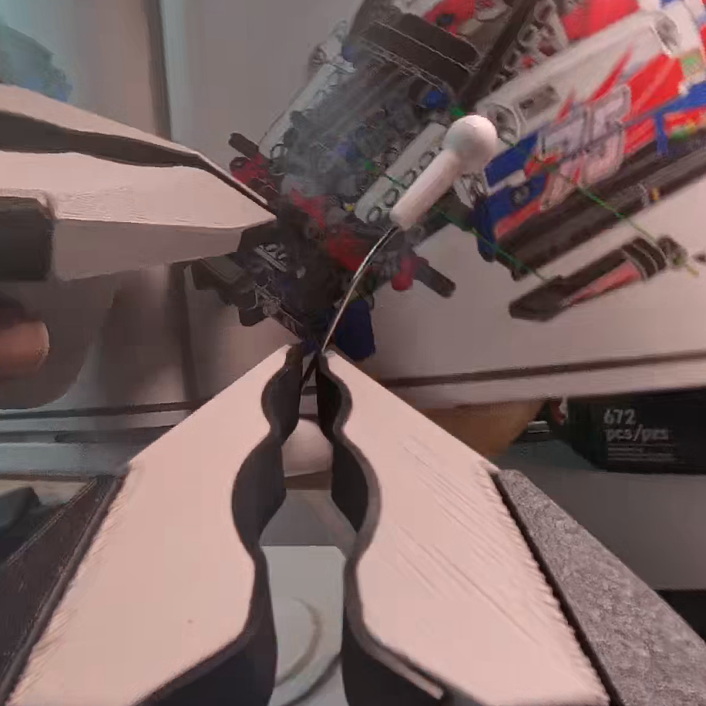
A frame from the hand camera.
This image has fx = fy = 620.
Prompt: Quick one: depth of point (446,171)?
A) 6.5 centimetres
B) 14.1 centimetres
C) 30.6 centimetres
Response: B) 14.1 centimetres

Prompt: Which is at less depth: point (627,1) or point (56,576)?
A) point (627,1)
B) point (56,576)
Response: B) point (56,576)

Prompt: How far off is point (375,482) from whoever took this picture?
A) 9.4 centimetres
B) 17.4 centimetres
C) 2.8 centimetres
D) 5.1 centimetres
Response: A) 9.4 centimetres

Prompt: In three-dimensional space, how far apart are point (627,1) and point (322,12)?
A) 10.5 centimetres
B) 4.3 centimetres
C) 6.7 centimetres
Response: C) 6.7 centimetres

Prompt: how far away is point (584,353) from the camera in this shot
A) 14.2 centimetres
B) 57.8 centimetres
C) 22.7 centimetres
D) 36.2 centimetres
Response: A) 14.2 centimetres

